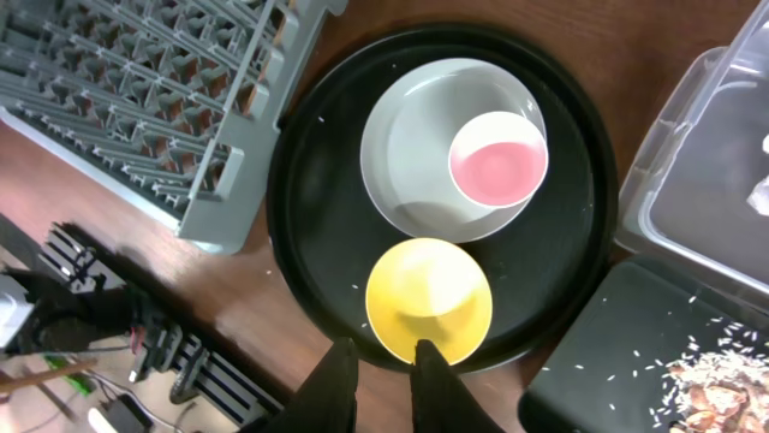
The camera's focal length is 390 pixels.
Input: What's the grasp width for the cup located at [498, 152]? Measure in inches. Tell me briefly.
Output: Best guess: 3.0 inches.
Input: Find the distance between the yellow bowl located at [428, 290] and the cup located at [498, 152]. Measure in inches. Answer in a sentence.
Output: It's about 6.5 inches.
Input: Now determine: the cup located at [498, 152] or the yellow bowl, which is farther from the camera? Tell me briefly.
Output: the yellow bowl
